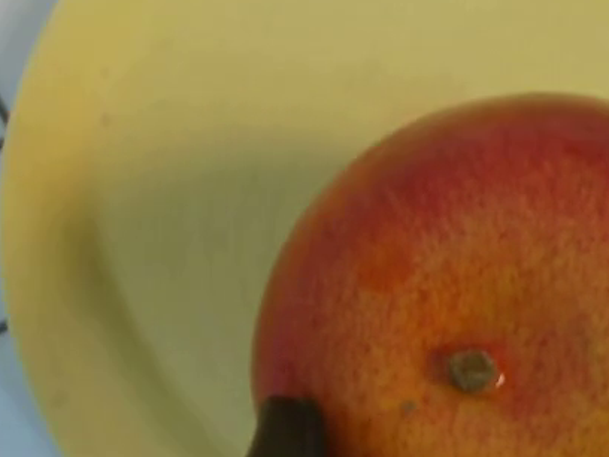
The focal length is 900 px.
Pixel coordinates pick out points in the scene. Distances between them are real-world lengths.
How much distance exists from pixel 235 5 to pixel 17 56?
54 mm

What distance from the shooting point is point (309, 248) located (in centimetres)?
11.2

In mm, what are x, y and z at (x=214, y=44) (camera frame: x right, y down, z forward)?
(-19, -40, 195)

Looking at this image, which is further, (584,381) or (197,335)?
(197,335)

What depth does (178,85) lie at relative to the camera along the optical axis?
0.197 meters

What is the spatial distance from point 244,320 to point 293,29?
64 millimetres

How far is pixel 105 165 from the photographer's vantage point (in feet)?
0.659

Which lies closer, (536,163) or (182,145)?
(536,163)

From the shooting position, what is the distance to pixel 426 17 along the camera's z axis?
0.615ft

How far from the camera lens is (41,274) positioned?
19.5 cm

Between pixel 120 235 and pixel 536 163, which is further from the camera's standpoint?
pixel 120 235

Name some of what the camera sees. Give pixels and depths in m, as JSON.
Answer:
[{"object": "apple", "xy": [490, 354], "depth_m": 0.097}, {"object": "yellow plate", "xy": [161, 205], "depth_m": 0.201}]

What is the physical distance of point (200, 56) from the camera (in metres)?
0.196

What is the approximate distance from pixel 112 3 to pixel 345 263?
0.107 metres

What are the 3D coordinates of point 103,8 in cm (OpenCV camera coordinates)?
(-4.2, -4.6, 18.9)

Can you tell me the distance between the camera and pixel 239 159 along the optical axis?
0.197 meters

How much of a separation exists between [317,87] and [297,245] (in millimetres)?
84

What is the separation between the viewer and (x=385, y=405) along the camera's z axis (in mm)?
99
